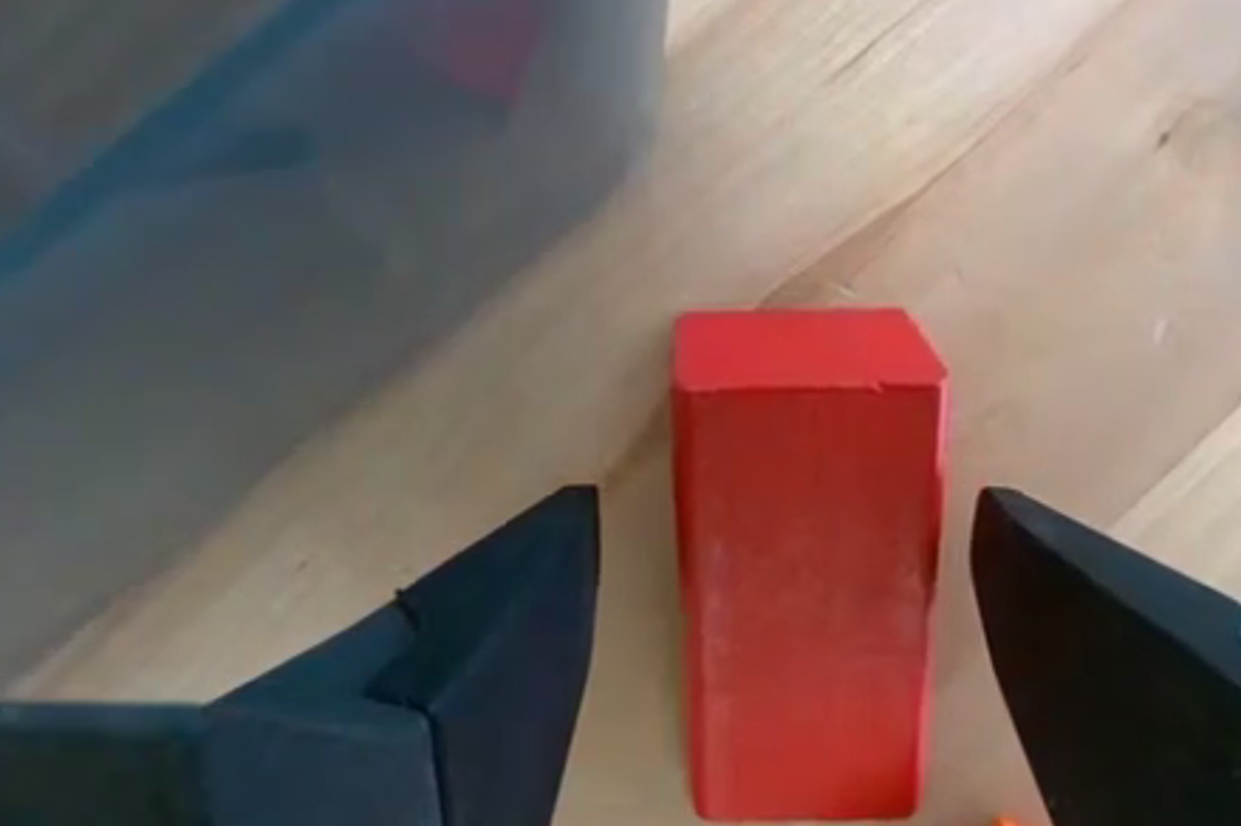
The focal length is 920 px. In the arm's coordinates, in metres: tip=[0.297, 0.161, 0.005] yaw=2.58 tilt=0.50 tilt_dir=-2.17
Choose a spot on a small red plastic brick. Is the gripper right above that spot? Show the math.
Small red plastic brick: pixel (807, 555)
Where the gripper would land: (780, 538)
Gap right in the picture ≈ 0.002 m
Gap up in the picture ≈ -0.002 m
Picture right, in the arm's axes = (cos(yaw), sin(yaw)) = (cos(2.58), sin(2.58)) = (-0.846, 0.533)
Picture up, in the arm's axes = (-sin(yaw), cos(yaw)) = (-0.533, -0.846)
Move = gap right · picture right + gap up · picture up = 0.002 · (-0.846, 0.533) + (-0.002) · (-0.533, -0.846) = (-0.001, 0.003) m
Target = tip + move = (0.297, 0.161) + (-0.001, 0.003) = (0.296, 0.164) m
Length of the move = √((-0.001)² + 0.003²) = 0.003 m
Lined up (within 0.02 m)? 0.003 < 0.02, so yes
